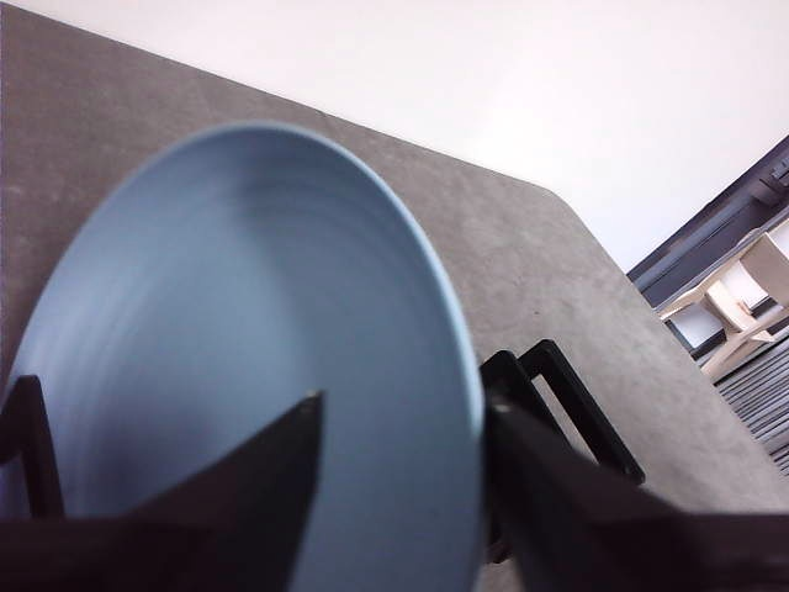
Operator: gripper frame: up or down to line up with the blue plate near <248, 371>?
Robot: Down
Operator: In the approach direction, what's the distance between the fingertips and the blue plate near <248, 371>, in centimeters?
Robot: 6cm
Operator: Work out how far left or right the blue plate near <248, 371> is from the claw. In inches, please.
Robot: Left 2in
